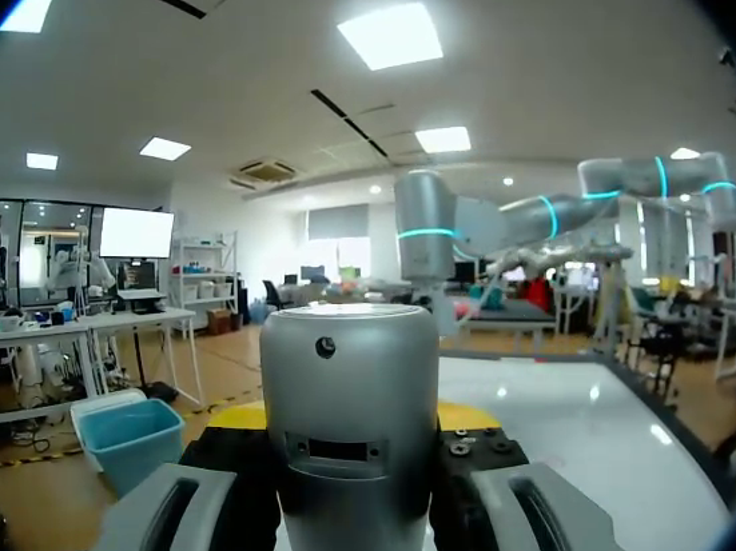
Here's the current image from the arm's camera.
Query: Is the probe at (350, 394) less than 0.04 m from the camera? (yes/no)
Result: no
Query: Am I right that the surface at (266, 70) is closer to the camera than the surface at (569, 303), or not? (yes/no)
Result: yes
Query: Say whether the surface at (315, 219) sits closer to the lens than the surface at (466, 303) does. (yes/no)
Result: no
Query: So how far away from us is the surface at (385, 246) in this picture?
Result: 5.38 m
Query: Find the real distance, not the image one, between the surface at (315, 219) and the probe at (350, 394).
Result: 5.95 m
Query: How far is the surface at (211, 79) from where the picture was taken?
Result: 1.68 m
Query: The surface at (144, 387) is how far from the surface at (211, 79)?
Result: 2.60 m
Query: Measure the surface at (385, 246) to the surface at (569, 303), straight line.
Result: 3.52 m
